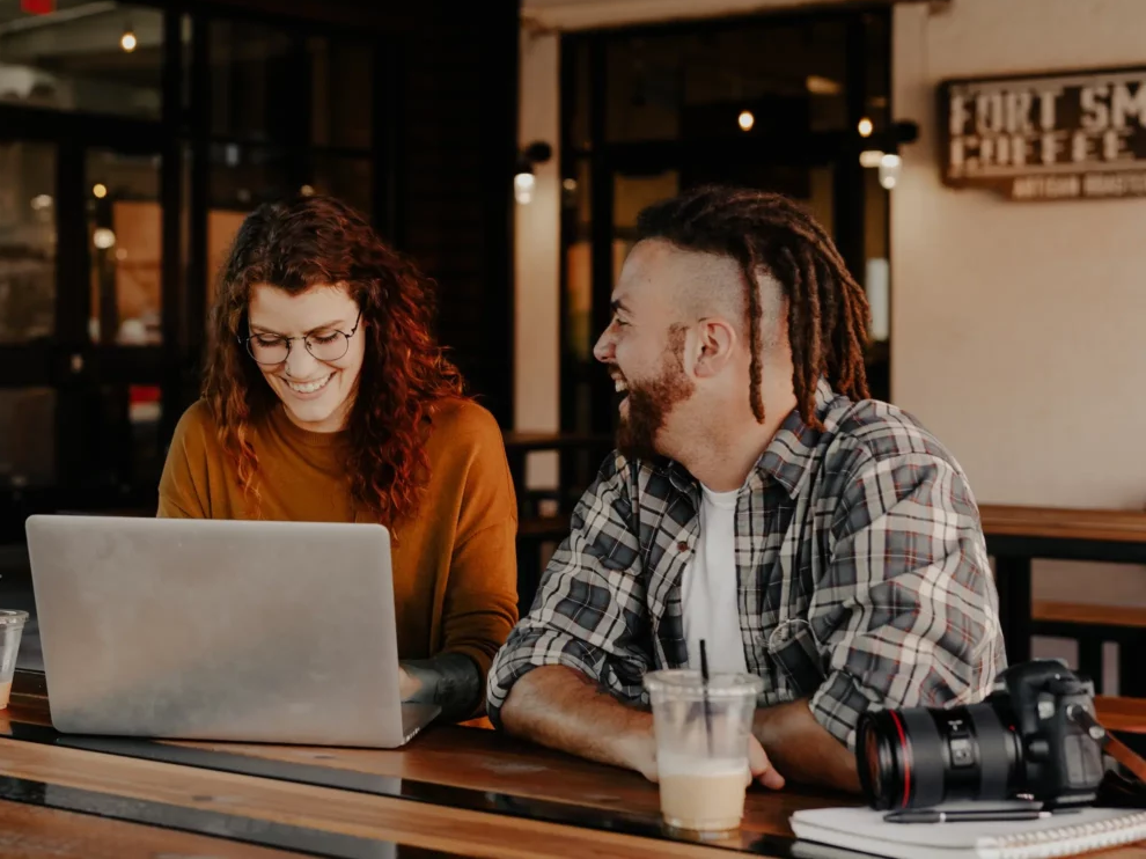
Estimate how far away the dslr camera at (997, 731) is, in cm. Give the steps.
Edges: (855, 753), (1097, 725)
Real size across the view ~ 21.1 cm
Apparent size = sqrt((1097 - 855)**2 + (753 - 725)**2) = 244 px
Focal length ~ 2760 px
Depth = focal length * real size / apparent size = 2760 * 21.1 / 244 = 238.7 cm
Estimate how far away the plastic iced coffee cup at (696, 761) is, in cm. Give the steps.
Edges: (698, 671), (698, 832)
Real size across the view ~ 13.9 cm
Apparent size = 832 - 671 = 161 px
Depth = focal length * real size / apparent size = 2760 * 13.9 / 161 = 238.3 cm
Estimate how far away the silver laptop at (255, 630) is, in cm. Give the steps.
Edges: (37, 625), (395, 638)
Real size across the view ~ 33.9 cm
Apparent size = sqrt((395 - 37)**2 + (638 - 625)**2) = 358 px
Depth = focal length * real size / apparent size = 2760 * 33.9 / 358 = 261.4 cm
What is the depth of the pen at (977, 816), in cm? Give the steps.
Edges: (882, 816), (1049, 816)
Real size across the view ~ 14.4 cm
Apparent size = 1049 - 882 = 167 px
Depth = focal length * real size / apparent size = 2760 * 14.4 / 167 = 238.0 cm
